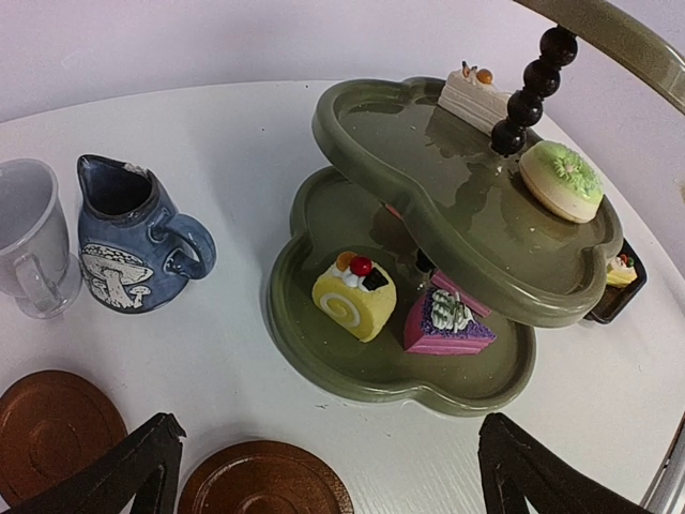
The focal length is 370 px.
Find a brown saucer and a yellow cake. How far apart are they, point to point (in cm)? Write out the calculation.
Brown saucer: pixel (258, 477), depth ≈ 19.4 cm
Yellow cake: pixel (355, 291), depth ≈ 24.7 cm
Gap across the image ≈ 12.8 cm
Depth gap = 24.7 − 19.4 = 5.3 cm
Straight-line distance = √(gap across the image² + depth gap²) = √(12.8² + 5.3²) = 13.9 cm
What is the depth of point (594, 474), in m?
0.243
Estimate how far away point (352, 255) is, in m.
0.262
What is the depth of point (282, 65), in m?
0.503
